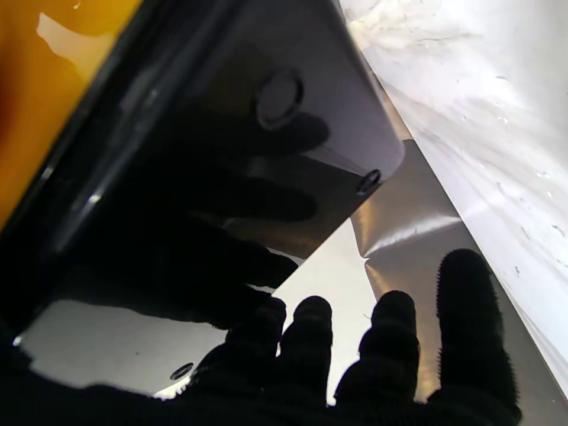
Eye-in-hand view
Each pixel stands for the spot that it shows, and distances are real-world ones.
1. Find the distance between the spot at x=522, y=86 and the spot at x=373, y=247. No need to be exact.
Roughly 41 centimeters
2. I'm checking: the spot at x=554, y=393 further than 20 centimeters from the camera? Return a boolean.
True
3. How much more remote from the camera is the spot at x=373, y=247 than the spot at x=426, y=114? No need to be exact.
Roughly 11 centimeters
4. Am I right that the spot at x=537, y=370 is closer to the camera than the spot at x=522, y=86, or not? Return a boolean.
False
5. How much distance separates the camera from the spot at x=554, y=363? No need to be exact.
Roughly 38 centimeters
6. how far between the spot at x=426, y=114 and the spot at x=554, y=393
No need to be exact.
Roughly 40 centimeters
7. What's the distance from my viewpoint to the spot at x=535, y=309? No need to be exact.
Roughly 37 centimeters
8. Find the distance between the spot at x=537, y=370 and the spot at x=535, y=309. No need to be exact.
Roughly 11 centimeters
